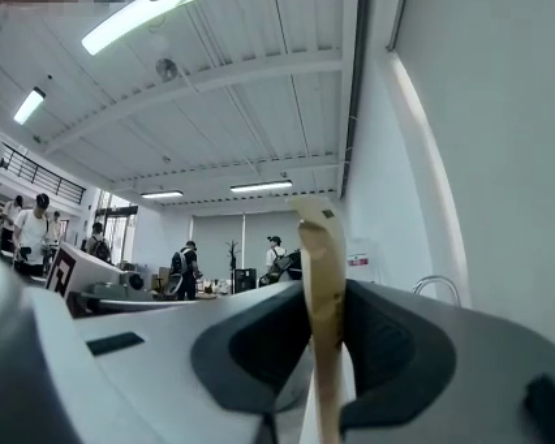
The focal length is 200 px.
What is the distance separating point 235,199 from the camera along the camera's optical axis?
479.0 centimetres

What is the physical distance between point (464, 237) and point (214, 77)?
88.40 inches

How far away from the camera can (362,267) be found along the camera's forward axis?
174.3 cm

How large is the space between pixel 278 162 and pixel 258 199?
1.437 metres

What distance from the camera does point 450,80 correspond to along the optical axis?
1.603 ft

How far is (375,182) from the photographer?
1.493 metres

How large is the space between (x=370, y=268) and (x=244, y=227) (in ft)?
11.558

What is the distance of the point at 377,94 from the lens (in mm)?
1077

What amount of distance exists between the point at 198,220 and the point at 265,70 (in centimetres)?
431.4

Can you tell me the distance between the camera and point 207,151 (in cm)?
321.9

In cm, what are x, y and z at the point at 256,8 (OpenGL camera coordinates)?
(-28.0, 162.0, -102.2)

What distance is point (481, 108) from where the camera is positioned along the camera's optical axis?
14.74 inches

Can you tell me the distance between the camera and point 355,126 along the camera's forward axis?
7.121 feet

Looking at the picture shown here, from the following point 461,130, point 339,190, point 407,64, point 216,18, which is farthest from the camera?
point 339,190

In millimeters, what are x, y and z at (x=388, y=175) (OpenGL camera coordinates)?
(732, 297, -1133)

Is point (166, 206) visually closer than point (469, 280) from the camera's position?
No

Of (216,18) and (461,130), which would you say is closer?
(461,130)

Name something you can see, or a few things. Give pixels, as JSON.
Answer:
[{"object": "packet", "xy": [318, 255]}]
